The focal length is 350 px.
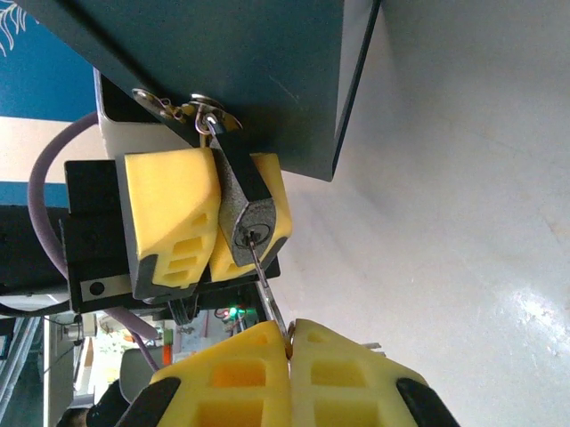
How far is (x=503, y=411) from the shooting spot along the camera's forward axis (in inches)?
5.08

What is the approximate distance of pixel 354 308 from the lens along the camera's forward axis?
0.230m

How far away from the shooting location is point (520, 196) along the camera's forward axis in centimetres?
12.4

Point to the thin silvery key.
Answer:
(270, 298)

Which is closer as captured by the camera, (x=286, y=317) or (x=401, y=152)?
(x=401, y=152)

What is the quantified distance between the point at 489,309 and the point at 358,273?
96 millimetres

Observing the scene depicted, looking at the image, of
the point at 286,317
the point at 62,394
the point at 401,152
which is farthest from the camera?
the point at 62,394

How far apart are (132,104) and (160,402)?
0.455ft

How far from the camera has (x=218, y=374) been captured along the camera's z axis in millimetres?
71

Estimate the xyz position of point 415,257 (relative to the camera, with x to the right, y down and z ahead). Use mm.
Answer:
(66, 22, 175)

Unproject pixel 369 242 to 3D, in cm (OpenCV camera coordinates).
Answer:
(5.3, 1.8, 21.4)

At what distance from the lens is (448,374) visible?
154mm

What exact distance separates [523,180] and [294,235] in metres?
0.227

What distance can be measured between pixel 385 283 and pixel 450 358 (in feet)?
0.179

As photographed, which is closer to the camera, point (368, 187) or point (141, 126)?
point (141, 126)

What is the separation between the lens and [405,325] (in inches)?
7.13

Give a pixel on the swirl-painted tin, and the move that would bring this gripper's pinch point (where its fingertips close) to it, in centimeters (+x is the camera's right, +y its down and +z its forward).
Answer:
(232,62), offset (-1.4, -7.2, -0.5)

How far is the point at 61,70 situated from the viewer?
0.576m

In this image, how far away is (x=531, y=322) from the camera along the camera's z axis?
12.0 centimetres

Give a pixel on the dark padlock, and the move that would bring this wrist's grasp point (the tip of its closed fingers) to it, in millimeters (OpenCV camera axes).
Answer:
(248,209), offset (-11, -35, 1)
